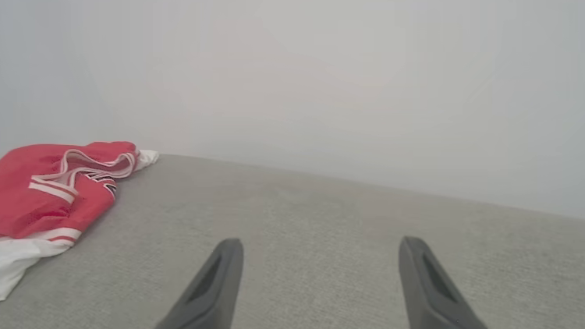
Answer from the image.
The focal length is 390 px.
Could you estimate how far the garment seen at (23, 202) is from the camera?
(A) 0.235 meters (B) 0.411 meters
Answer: B
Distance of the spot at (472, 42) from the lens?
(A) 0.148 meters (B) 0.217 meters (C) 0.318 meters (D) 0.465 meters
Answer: D
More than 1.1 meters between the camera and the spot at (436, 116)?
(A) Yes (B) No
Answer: B
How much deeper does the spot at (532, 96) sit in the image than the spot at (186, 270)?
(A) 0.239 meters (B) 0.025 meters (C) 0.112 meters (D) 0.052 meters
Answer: C
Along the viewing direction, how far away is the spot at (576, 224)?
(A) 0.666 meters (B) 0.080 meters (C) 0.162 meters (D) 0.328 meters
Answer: D
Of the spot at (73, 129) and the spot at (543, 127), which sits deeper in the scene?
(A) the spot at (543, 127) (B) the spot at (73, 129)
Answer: B
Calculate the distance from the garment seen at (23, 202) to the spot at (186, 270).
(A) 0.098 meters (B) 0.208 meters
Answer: B
